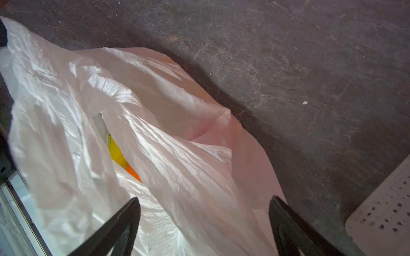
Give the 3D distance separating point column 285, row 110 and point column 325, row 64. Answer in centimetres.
10.6 cm.
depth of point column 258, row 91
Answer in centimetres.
25.6 cm.
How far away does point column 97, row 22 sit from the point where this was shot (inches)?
12.5 in.
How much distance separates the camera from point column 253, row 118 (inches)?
9.8 in.
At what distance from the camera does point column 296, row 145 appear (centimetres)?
23.5 cm.
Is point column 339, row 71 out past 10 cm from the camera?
Yes.
